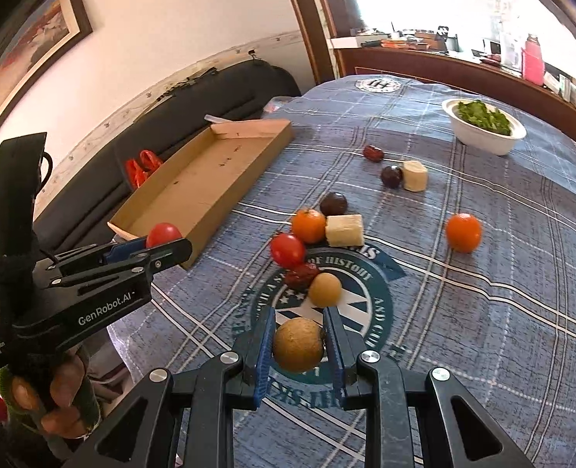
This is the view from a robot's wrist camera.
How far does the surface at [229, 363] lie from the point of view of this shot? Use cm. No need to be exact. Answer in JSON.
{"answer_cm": 7}
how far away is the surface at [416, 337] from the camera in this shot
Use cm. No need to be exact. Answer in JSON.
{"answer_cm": 15}
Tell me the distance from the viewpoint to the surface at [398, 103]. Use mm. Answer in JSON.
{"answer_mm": 428}
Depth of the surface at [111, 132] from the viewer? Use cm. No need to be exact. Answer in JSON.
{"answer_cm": 100}
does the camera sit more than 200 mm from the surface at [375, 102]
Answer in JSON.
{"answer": true}
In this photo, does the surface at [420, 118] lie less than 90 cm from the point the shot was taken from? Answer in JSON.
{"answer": true}
